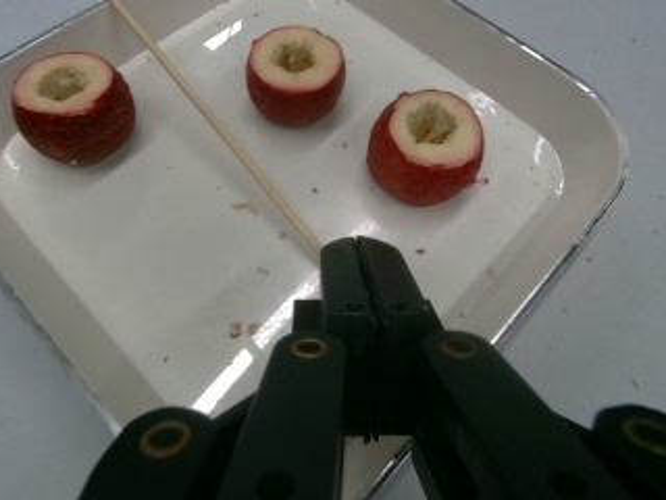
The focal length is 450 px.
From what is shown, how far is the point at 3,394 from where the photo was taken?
104 mm

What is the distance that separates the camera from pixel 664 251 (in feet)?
0.442

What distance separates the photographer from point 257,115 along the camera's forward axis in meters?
0.140

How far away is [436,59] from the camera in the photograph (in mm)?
155

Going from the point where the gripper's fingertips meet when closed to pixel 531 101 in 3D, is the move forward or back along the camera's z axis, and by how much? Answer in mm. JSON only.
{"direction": "forward", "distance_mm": 31}

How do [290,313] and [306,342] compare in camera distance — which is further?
[290,313]

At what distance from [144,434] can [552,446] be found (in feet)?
0.159

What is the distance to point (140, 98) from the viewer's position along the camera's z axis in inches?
5.52

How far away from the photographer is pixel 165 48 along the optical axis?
0.491 feet

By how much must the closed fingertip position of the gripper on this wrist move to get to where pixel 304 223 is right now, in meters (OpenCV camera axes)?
(-0.012, -0.014, 0.013)

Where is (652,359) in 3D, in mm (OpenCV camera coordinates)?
(83, 28, 121)

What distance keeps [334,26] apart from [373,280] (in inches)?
4.49

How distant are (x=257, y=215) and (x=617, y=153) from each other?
100 millimetres

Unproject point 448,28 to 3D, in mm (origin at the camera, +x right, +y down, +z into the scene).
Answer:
(37, -72, 148)

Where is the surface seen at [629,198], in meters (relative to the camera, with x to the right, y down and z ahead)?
(0.090, -0.016, 0.142)

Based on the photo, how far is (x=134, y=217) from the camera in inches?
4.85

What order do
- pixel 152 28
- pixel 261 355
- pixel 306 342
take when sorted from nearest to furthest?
pixel 306 342 → pixel 261 355 → pixel 152 28

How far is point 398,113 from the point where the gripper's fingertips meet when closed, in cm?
4.5

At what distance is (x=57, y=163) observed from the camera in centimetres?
12.9

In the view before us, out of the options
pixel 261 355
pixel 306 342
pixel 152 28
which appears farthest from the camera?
pixel 152 28

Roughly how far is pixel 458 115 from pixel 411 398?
3.10 inches

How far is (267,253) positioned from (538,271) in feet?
0.227

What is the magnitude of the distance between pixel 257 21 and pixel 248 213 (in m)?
0.078

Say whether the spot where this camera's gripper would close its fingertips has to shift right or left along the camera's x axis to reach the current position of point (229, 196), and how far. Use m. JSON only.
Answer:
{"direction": "left", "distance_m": 0.034}

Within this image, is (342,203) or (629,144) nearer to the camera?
(342,203)

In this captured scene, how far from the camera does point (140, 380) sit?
0.105 meters

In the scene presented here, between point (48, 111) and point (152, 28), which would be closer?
point (48, 111)
